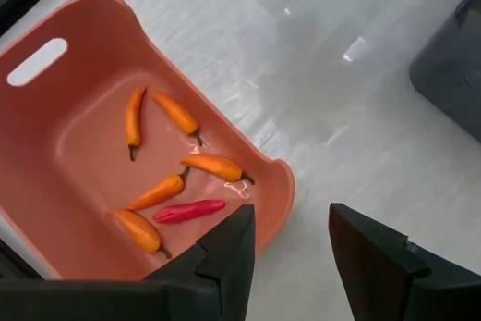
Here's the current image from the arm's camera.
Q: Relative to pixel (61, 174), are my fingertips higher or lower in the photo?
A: lower
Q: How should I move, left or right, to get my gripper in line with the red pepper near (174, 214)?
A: left
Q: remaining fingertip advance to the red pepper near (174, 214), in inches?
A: 4.8 inches
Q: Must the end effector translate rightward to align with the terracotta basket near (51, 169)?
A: no
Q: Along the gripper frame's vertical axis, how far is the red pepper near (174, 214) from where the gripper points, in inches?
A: 2.5 inches down
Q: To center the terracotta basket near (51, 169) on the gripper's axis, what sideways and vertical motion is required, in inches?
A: 7.4 inches to the left / 1.2 inches down
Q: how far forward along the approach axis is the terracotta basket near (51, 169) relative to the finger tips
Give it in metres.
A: 0.136 metres
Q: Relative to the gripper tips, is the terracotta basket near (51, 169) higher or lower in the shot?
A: higher
